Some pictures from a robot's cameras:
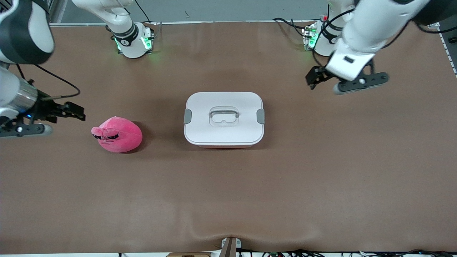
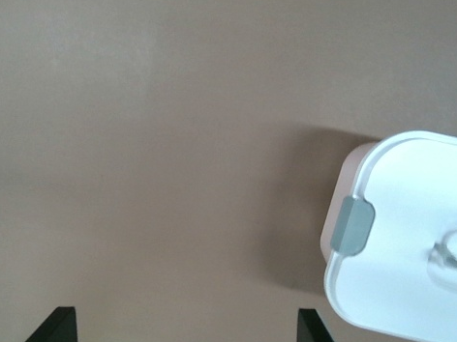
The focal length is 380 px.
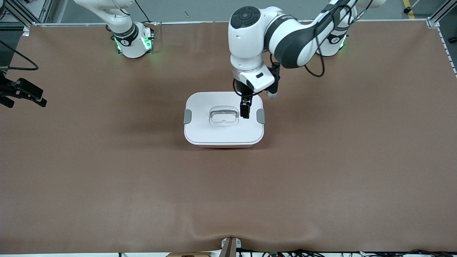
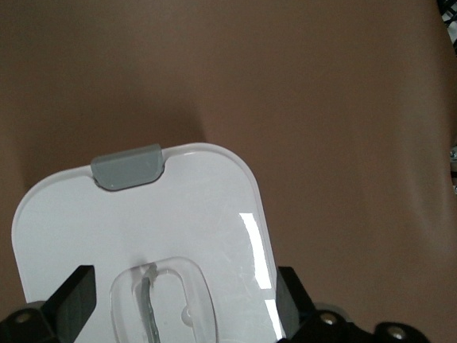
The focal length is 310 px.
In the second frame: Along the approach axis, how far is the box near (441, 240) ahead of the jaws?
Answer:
approx. 9.9in
